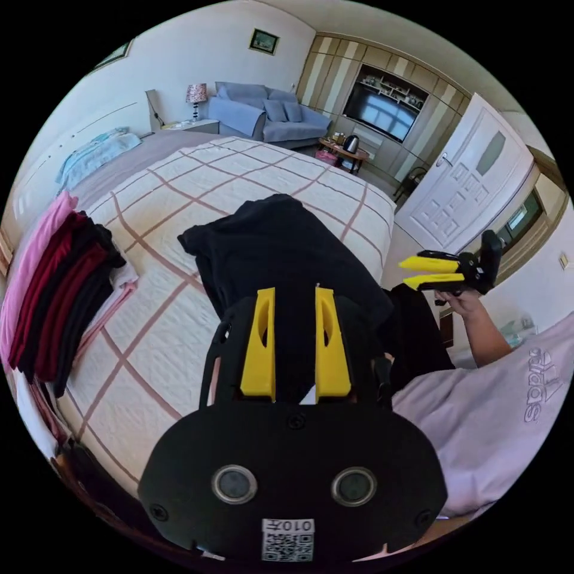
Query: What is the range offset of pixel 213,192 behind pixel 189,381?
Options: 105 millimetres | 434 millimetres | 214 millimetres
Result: 214 millimetres
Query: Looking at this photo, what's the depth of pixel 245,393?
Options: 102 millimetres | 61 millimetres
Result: 61 millimetres
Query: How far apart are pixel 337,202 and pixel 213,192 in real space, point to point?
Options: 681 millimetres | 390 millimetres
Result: 390 millimetres
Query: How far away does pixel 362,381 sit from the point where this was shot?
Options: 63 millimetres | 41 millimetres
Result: 63 millimetres
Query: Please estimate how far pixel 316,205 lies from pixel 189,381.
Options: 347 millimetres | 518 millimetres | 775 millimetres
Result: 518 millimetres
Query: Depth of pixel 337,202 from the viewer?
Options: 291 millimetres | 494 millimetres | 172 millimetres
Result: 494 millimetres
